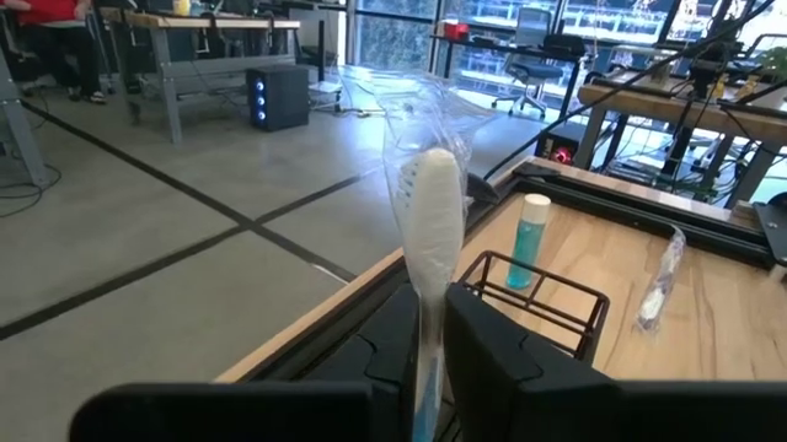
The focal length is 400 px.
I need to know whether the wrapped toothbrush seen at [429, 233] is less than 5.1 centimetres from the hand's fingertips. Yes
